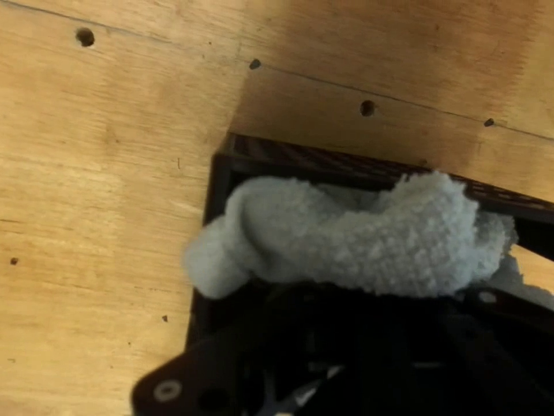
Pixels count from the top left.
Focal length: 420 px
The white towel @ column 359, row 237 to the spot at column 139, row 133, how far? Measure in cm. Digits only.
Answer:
17.6
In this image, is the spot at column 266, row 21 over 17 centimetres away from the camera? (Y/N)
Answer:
Y
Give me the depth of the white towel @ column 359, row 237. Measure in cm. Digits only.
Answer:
10.6
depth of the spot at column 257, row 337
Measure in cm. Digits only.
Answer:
10.2
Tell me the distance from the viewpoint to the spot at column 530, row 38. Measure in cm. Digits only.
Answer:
24.7
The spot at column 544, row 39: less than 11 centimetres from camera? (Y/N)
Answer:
N
